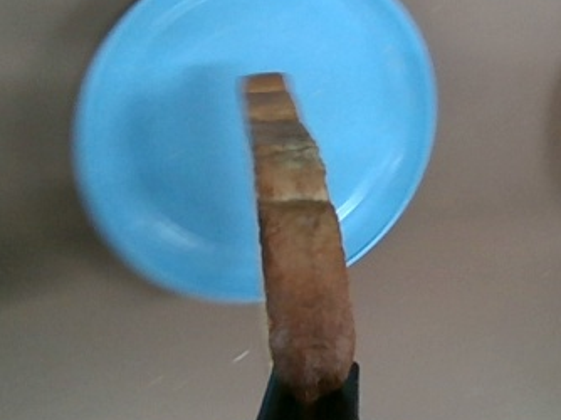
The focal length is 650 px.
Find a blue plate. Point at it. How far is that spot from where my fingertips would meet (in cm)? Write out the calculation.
Where the fingertips would meet: at (314, 399), depth ≈ 16.4 cm
Blue plate: at (160, 141), depth ≈ 34.2 cm
Ahead = object depth - fingertip depth = 34.2 - 16.4 = 17.8 cm
Right of the fingertips ≈ -9.2 cm
Down from the fingertips ≈ -6.9 cm
Distance = √(ahead² + right² + down²) = √(17.8² + (-9.2)² + (-6.9)²) = 21.2 cm
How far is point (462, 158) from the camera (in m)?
0.44
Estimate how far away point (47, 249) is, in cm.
34.7
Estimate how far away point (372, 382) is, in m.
0.48
